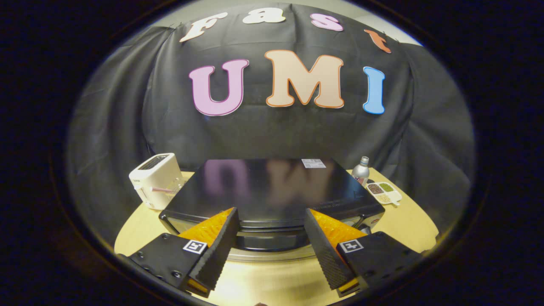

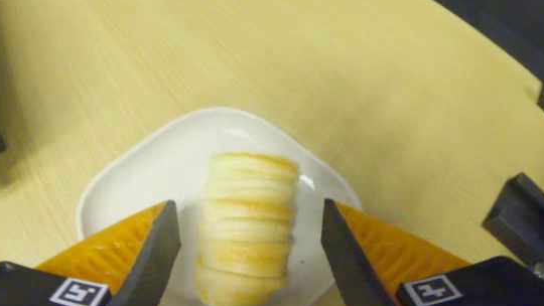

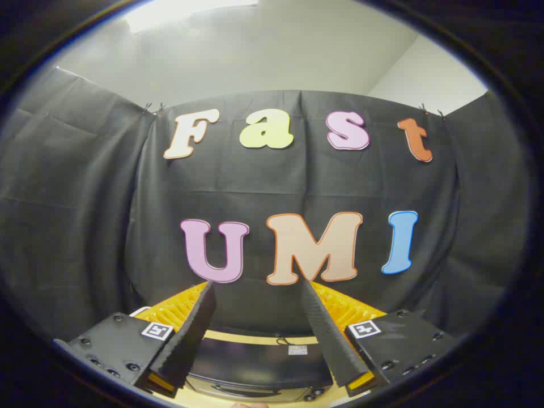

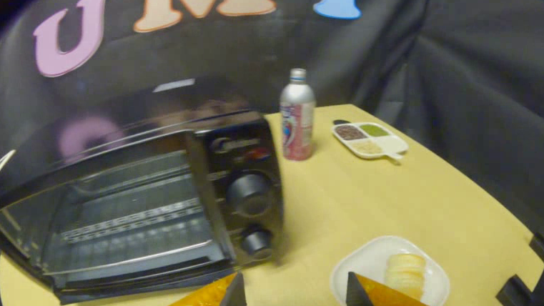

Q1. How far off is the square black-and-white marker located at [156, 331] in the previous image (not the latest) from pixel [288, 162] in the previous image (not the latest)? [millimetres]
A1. 681

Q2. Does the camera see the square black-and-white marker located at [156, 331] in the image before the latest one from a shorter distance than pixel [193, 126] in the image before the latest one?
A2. Yes.

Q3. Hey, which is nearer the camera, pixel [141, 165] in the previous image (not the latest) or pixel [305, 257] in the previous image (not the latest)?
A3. pixel [305, 257] in the previous image (not the latest)

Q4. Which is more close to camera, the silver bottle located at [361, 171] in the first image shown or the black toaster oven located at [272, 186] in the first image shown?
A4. black toaster oven

